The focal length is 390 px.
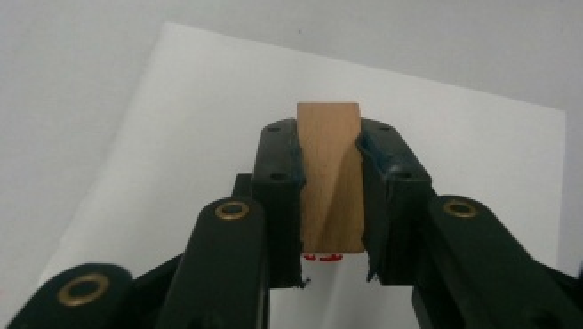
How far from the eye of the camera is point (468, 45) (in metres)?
0.14

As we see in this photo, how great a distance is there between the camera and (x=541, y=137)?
12.9 cm

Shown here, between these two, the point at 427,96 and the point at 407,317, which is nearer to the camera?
the point at 407,317

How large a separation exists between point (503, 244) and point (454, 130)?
7.3 cm

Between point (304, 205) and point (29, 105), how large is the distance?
10.9cm

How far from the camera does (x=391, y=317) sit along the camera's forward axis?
0.11 meters

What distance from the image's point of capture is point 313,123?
0.337 feet

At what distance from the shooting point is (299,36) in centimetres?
14.4

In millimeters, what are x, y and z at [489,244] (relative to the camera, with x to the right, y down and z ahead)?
(35, 14, 66)

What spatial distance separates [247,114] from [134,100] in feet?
0.13

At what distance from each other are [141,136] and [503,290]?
0.12 metres

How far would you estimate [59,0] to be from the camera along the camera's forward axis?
6.00 inches

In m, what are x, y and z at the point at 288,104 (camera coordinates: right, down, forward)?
(-0.001, -0.021, 0.136)

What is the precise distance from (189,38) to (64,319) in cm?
11.4

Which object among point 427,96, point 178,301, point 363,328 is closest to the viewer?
point 178,301

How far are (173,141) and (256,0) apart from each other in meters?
0.06

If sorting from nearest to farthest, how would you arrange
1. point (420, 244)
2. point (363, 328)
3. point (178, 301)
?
point (178, 301) < point (420, 244) < point (363, 328)

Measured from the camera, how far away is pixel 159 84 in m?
0.14

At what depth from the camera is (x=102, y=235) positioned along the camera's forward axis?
0.411 ft

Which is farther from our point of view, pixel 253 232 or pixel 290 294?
pixel 290 294

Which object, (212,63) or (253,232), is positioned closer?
(253,232)

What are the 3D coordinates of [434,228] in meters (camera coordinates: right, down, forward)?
(0.028, 0.012, 0.073)

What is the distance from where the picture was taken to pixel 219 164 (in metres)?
0.13
